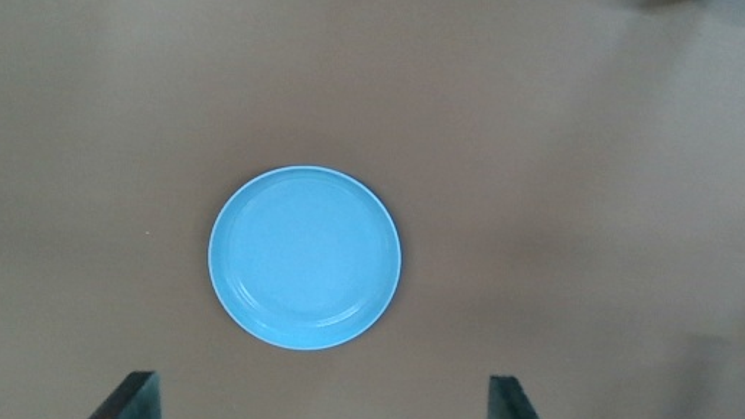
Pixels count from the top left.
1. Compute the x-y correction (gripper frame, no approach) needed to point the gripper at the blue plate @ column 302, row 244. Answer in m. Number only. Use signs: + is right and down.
(-0.053, 0.053)
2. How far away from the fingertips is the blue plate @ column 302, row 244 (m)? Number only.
0.437
